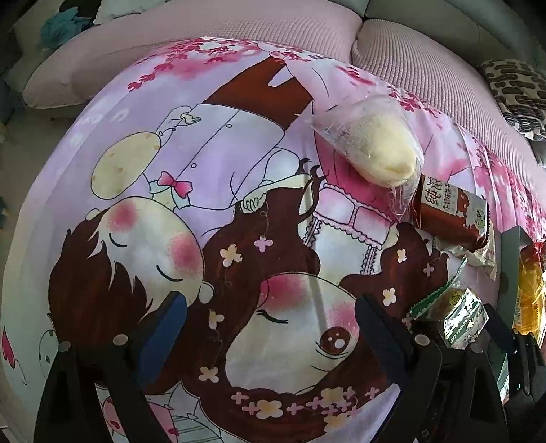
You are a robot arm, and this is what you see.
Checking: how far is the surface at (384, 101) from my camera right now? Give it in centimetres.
11.9

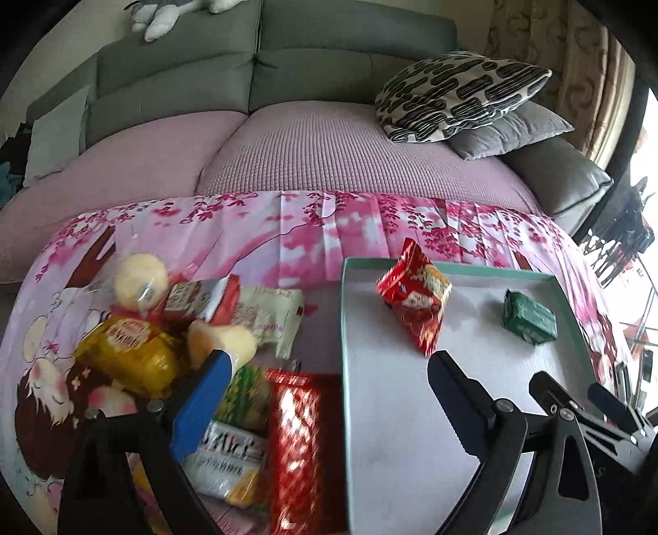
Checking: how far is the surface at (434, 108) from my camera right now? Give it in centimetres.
38.7

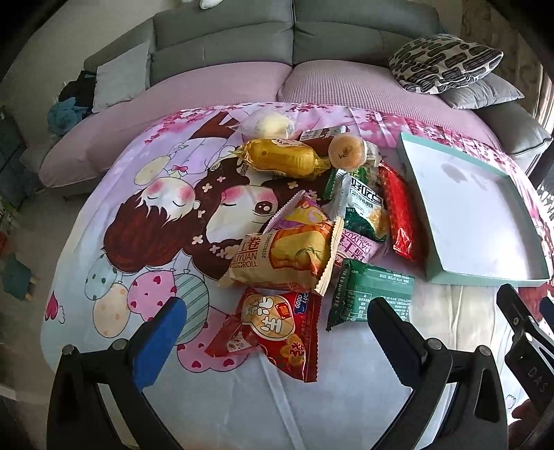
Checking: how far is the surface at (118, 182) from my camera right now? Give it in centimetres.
27.9

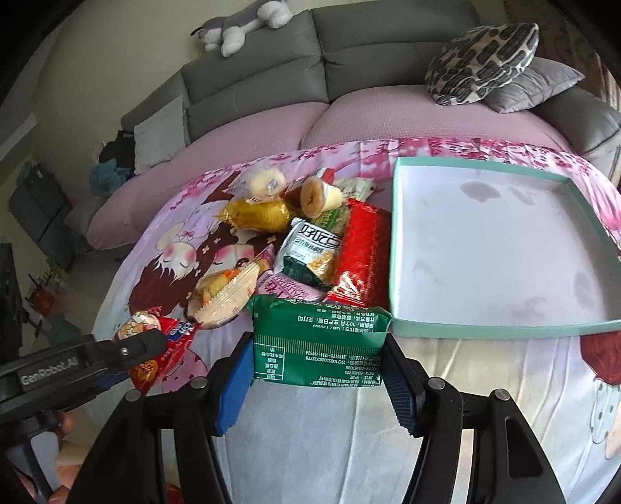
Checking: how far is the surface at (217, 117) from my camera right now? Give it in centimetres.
91.8

